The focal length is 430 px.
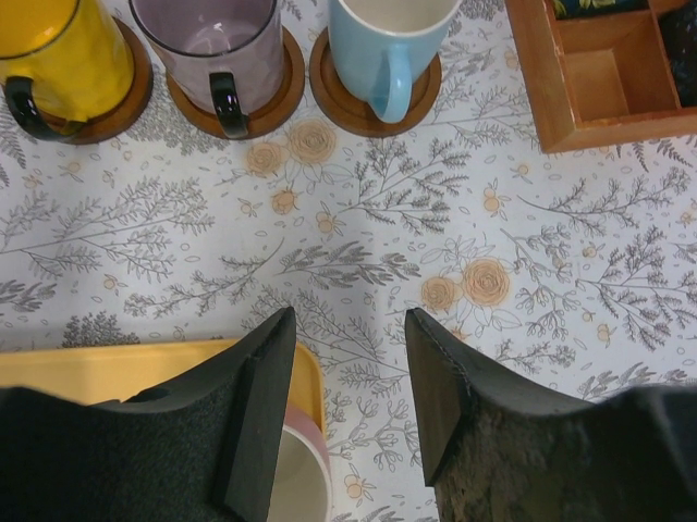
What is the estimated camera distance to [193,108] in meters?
0.331

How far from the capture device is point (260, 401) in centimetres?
9.8

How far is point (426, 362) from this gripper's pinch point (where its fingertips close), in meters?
0.041

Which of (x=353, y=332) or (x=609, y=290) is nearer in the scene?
(x=353, y=332)

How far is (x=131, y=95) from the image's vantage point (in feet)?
1.075

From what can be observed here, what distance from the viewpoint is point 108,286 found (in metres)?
0.319

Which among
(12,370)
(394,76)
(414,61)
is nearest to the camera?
(394,76)

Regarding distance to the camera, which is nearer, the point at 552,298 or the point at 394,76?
the point at 394,76

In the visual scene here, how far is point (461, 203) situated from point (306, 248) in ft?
0.433

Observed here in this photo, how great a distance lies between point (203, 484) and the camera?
0.211 feet

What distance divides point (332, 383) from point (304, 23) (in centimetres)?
29.9

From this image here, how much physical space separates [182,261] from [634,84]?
0.404 m

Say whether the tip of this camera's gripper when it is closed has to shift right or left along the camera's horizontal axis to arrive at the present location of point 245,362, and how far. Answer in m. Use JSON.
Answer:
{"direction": "left", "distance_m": 0.023}

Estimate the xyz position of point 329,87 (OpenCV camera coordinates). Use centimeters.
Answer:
(-1.9, -14.5, 34.5)

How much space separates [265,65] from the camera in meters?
0.285

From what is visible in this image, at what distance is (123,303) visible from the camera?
319mm

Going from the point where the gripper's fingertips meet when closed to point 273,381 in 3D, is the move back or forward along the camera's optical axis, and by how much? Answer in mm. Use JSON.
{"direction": "back", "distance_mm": 36}

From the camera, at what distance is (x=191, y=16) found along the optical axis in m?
0.312

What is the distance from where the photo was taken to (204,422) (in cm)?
6.3

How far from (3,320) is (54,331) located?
37mm

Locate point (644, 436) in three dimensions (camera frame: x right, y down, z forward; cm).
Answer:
(2.4, 1.4, 3.4)

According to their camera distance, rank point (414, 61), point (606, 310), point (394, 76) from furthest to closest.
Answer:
point (606, 310) → point (414, 61) → point (394, 76)

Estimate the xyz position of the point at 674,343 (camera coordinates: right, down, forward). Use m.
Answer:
(0.269, 0.065, 0.352)

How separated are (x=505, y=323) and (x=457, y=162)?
138 millimetres

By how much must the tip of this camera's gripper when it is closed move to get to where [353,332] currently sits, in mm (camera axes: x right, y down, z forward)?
(2, 33, 181)

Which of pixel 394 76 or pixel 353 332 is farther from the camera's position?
pixel 353 332

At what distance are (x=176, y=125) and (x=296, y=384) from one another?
8.86 inches
